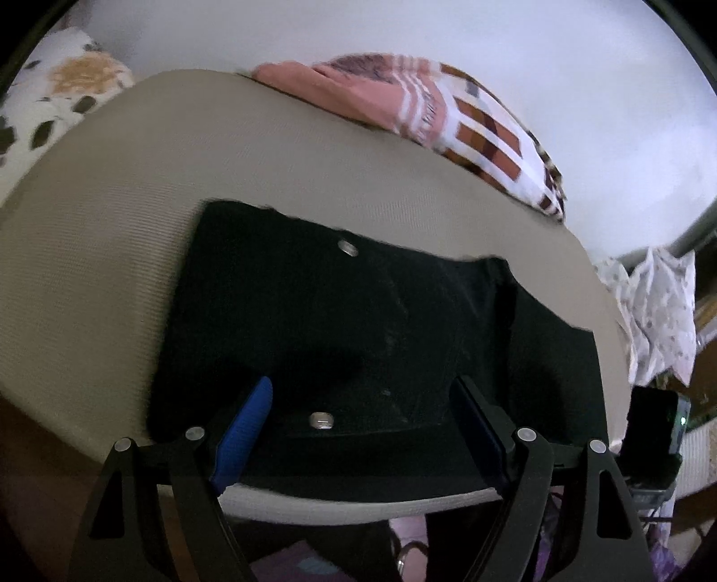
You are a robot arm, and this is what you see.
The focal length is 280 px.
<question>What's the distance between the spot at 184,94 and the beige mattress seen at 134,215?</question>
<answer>0.272m</answer>
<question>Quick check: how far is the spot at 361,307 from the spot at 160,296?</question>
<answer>0.129m</answer>
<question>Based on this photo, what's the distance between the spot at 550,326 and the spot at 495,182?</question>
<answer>0.283m</answer>
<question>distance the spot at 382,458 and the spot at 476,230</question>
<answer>0.282m</answer>
